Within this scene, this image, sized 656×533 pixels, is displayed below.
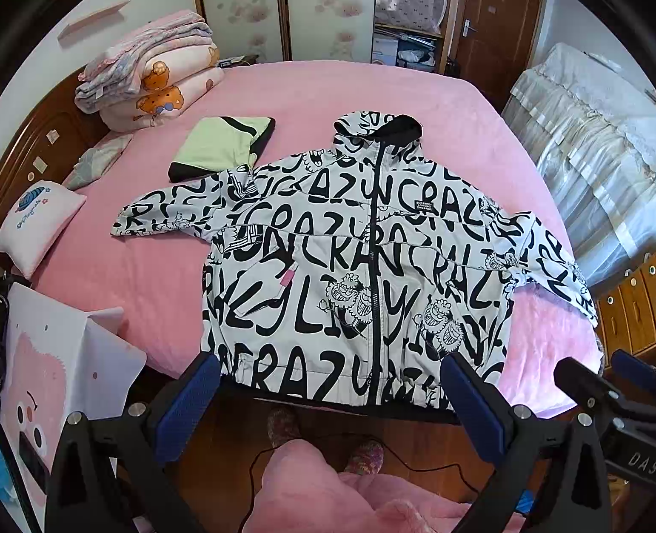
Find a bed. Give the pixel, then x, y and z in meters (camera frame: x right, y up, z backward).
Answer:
(413, 98), at (0.437, 0.872, -1.109)

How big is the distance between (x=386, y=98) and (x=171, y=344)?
1.316m

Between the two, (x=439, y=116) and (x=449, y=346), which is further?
(x=439, y=116)

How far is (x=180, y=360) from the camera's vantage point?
0.478 m

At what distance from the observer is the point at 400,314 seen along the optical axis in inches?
20.40

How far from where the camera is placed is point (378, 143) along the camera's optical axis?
0.786 m

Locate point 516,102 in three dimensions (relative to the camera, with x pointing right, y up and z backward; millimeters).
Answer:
(1328, 1194, -1240)

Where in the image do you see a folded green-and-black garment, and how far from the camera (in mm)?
(222, 146), 763 mm

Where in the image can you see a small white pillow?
(37, 223)

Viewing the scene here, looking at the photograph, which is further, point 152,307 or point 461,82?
point 461,82

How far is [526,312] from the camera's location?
54.0 cm

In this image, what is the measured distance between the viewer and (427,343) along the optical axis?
0.496 m

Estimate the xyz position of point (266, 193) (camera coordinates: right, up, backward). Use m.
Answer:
(-0.168, 0.202, -0.692)

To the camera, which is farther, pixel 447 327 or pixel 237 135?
pixel 237 135

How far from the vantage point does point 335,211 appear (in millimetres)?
661

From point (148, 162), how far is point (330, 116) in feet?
2.489

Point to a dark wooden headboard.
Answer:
[44,141]

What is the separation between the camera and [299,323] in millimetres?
512

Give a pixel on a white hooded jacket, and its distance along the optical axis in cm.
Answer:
(353, 264), 58.5 cm

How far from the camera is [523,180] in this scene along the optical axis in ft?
2.695

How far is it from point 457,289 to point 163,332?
68.2 centimetres

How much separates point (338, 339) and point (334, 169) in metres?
0.489
